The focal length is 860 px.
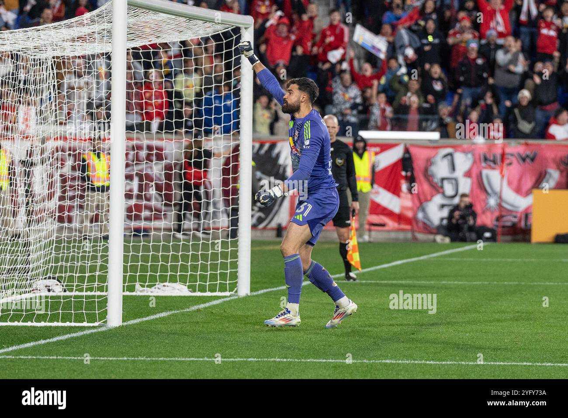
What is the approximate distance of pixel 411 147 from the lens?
67.6 ft

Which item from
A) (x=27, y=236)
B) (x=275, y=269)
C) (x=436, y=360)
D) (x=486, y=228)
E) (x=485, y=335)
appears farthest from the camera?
(x=486, y=228)

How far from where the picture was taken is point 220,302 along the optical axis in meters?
9.45

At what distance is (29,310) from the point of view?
28.8 feet

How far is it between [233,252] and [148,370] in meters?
11.6

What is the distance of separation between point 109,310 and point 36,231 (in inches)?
138

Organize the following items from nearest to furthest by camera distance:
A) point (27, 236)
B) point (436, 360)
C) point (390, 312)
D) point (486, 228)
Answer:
point (436, 360) < point (390, 312) < point (27, 236) < point (486, 228)

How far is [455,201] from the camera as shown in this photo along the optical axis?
2052 cm

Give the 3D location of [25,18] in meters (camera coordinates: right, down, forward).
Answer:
(-6.55, -4.84, 21.81)

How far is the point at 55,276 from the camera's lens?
10.3 metres

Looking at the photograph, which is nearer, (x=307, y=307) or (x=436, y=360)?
(x=436, y=360)

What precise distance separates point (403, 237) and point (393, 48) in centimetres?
508

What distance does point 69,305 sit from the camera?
9164mm

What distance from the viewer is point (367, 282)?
38.4ft

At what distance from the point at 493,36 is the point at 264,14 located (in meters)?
5.97

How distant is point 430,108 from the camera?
20.9 meters

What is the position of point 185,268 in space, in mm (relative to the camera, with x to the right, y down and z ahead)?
(-1527, 920, 13273)

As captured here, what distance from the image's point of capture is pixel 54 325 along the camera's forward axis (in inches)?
304

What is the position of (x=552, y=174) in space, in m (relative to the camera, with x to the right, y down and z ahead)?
(6.43, -0.82, 20.56)

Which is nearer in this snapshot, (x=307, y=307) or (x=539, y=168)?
(x=307, y=307)

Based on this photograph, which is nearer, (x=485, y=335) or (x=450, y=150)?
(x=485, y=335)

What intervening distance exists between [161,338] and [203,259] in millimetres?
7617

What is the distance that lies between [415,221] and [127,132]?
7156mm
